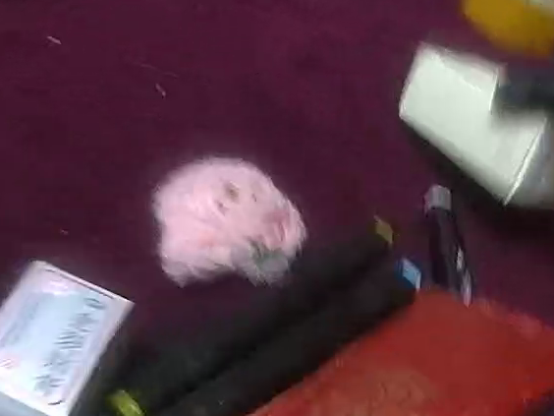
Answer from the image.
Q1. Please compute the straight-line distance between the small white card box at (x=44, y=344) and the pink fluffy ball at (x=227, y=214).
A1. 9.7 cm

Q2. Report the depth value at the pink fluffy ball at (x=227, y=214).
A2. 23.6 cm

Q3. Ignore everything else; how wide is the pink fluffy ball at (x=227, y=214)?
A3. 6.2 cm

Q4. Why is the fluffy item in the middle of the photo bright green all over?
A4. It isn't bright green all over; it is mostly pale pink.

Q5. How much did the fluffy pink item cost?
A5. The photo doesn't show a price for it, so I can't tell.

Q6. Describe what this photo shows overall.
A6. A blurry view looks down on a dark purple surface with a fluffy pink item near the middle. Around it are a pale box at the upper right, a white box with printed writing at the lower left, a dark pen-like object and something red at the lower right. Long black shapes, probably the gripper's fingers, reach in from the bottom, and part of something yellow shows in the top right corner.

